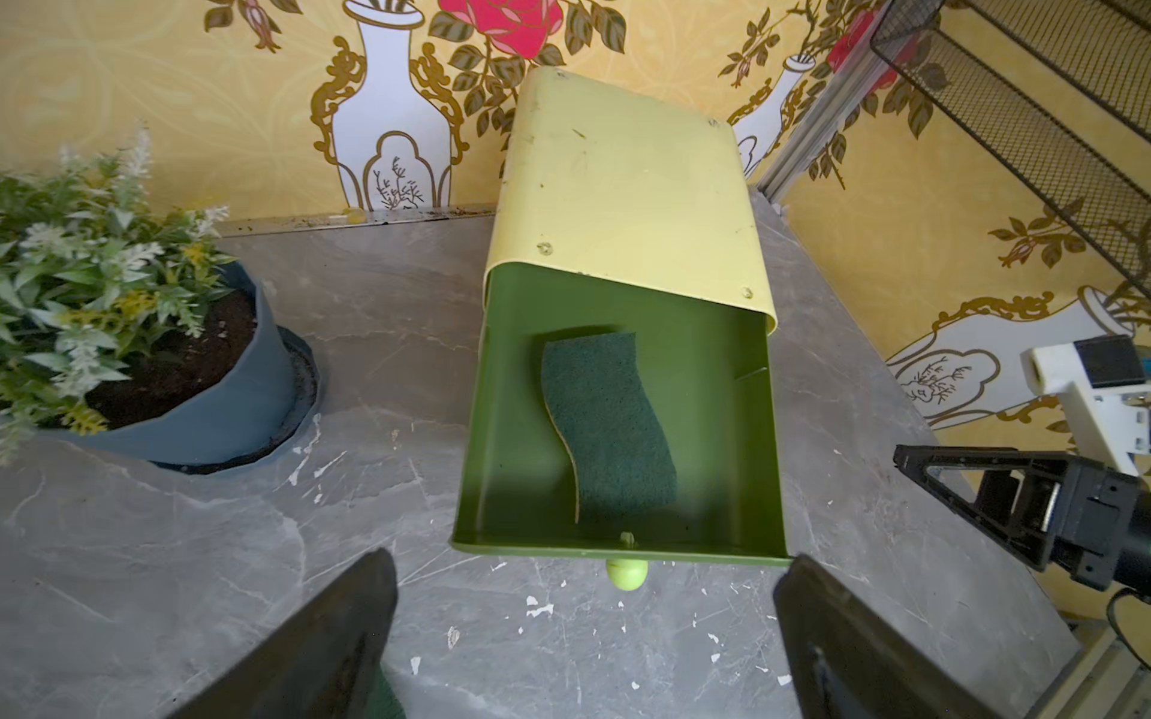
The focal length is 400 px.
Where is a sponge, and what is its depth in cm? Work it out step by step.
Pixel: (601, 413)
Endpoints: (560, 436), (654, 412)
Span in the image = sqrt((654 - 560)^2 + (436 - 412)^2) = 97 px
Actual span ≈ 6.5 cm
Depth = focal length * actual span / span in the image = 400 * 6.5 / 97 = 26.8 cm
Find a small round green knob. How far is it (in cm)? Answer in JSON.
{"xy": [625, 570], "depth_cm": 22.0}
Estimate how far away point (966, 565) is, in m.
0.478
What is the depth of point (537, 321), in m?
0.287
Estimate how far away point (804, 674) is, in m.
0.084
